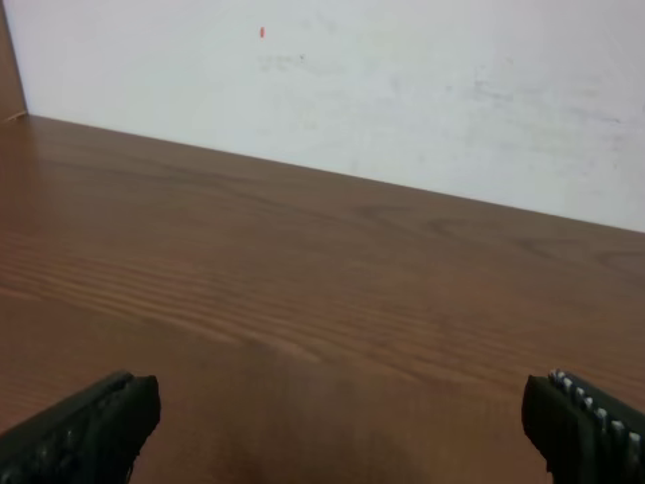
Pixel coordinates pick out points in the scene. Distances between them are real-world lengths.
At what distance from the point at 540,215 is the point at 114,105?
0.621 meters

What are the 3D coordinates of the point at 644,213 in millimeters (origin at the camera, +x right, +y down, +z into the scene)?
(438, -39, 567)

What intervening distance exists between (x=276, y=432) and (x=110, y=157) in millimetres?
450

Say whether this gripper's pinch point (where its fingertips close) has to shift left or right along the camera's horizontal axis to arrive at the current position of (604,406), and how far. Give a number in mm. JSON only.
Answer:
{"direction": "right", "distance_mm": 46}

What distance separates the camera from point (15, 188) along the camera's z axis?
480 millimetres

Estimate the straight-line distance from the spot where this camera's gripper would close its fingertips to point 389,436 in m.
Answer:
0.204

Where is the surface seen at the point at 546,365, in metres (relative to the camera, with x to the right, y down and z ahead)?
(0.182, 0.100, 0.344)

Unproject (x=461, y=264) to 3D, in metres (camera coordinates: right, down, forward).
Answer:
(0.148, 0.024, 0.458)

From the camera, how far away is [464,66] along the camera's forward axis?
528mm

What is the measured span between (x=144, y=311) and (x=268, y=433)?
0.144 m

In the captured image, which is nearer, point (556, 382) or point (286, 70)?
point (556, 382)

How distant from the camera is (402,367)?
1.064 feet

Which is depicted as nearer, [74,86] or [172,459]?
[172,459]

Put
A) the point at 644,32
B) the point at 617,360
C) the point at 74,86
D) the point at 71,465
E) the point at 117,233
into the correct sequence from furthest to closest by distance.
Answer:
1. the point at 74,86
2. the point at 644,32
3. the point at 117,233
4. the point at 617,360
5. the point at 71,465

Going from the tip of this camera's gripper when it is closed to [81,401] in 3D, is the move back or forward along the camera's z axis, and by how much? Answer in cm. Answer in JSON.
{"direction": "back", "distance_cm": 1.8}

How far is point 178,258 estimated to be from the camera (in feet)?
1.337

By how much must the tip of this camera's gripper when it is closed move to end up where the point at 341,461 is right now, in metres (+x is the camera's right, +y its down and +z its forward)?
(0.008, 0.096, 0.162)

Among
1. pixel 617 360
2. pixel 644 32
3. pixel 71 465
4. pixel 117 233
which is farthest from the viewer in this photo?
pixel 644 32

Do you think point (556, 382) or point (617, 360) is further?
point (617, 360)

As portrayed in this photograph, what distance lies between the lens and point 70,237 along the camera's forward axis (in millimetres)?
418

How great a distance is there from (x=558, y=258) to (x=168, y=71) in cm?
55.4

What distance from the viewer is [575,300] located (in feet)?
1.391

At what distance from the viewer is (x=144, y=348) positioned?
0.313 metres

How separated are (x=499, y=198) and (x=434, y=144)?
0.119 m

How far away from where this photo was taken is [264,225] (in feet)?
1.567

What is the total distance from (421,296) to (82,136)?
518 millimetres

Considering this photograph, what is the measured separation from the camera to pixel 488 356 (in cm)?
34.4
